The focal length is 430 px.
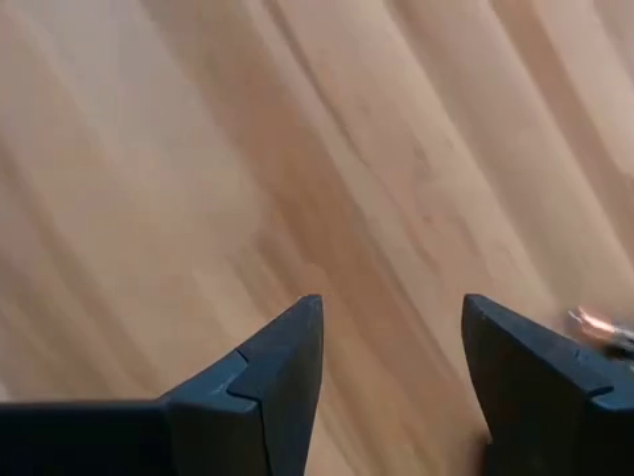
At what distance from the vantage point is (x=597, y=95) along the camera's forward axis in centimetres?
19.3

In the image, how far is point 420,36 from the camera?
190 mm

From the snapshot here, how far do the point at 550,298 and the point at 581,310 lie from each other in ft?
0.06

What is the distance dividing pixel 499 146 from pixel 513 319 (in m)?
0.13

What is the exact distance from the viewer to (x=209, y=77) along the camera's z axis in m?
0.19

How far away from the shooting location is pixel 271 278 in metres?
0.19

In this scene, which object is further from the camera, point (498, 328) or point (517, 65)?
point (517, 65)

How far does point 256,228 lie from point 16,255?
98 mm

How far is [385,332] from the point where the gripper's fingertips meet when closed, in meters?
0.09

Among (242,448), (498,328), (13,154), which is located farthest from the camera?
(13,154)

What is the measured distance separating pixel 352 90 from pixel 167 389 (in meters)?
0.15

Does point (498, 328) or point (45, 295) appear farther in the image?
point (45, 295)

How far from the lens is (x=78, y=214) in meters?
0.19

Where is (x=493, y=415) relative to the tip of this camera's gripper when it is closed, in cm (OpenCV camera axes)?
(1.5, 1.8, -2.3)

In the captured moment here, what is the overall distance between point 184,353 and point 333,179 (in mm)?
100

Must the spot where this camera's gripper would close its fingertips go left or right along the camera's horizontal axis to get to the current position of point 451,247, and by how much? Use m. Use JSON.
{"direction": "right", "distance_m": 0.041}

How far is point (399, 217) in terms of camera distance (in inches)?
7.56

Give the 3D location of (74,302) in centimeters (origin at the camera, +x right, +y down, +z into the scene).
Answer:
(-10.1, 2.7, 18.8)

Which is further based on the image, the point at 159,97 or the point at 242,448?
the point at 159,97

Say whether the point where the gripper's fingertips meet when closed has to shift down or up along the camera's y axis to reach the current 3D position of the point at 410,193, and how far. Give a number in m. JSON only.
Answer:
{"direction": "up", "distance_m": 0.039}

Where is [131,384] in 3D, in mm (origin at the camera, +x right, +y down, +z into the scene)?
(-79, 62, 190)

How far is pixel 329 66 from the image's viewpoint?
189mm

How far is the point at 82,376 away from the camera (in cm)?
18.9

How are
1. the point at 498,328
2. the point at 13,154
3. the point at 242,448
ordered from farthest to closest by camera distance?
1. the point at 13,154
2. the point at 498,328
3. the point at 242,448

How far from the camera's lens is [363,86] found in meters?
0.19

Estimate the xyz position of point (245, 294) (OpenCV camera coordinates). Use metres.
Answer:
(-0.031, 0.024, 0.191)

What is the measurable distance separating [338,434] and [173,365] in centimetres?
7.9
